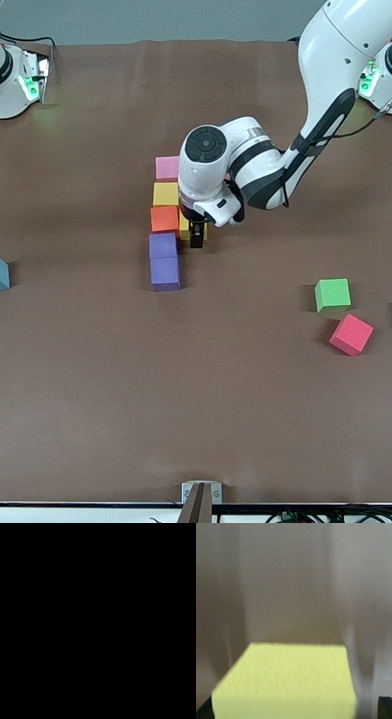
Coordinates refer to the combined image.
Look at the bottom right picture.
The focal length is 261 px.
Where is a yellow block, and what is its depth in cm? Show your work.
Pixel: (285, 708)
Opposite edges: (213, 707), (355, 707)
Size in the image = 355 - 213 = 142 px
Actual size ≈ 6.0 cm
Distance from the camera = focal length × actual size / size in the image = 261 × 6.0 / 142 = 11.0 cm
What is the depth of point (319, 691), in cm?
11.2
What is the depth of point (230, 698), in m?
0.109
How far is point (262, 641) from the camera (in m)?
0.164
